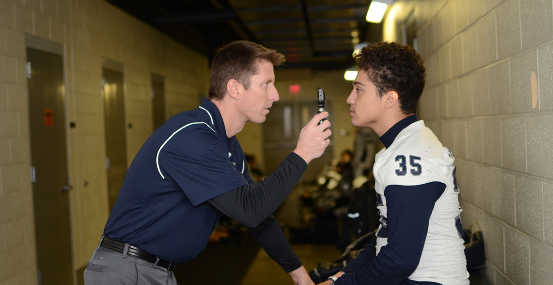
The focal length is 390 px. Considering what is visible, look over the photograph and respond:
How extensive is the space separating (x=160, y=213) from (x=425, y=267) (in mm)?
942

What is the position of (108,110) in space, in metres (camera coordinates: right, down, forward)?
(-2.12, -0.40, 4.87)

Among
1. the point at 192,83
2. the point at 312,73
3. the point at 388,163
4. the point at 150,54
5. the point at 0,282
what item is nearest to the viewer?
the point at 388,163

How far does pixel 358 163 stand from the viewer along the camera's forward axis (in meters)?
5.67

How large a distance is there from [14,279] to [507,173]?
348 cm

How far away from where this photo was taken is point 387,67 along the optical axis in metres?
1.49

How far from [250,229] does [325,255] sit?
3.08m

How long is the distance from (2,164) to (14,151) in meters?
0.17

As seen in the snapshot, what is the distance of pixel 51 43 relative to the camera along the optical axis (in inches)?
146

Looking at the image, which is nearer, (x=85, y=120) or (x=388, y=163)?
(x=388, y=163)

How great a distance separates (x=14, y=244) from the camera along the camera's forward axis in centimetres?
306

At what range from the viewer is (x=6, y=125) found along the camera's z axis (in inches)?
119

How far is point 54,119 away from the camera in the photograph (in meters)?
3.72

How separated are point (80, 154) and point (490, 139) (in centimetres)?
393

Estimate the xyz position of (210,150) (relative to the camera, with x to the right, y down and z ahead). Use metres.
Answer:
(-0.22, 0.03, 1.28)

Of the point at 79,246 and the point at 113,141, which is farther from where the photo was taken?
the point at 113,141

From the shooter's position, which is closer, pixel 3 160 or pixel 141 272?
pixel 141 272

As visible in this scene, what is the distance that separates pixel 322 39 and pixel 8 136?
591cm

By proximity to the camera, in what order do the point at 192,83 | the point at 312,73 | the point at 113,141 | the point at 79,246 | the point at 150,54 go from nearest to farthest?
the point at 79,246 → the point at 113,141 → the point at 150,54 → the point at 192,83 → the point at 312,73

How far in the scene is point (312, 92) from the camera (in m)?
11.4

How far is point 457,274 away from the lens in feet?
4.46

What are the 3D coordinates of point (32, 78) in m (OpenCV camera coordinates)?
(-2.14, -0.56, 3.39)

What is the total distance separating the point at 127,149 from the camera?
5.41 m
